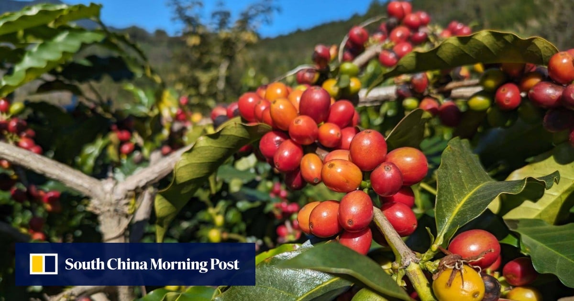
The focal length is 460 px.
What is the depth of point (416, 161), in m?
0.158
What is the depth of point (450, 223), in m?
0.150
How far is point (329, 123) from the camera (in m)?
0.186
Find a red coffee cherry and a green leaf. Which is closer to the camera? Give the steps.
Red coffee cherry: at (476, 247), depth ~ 14.2 cm
Green leaf: at (475, 52), depth ~ 18.8 cm
Compare the depths: 14.2 < 18.8
Answer: red coffee cherry
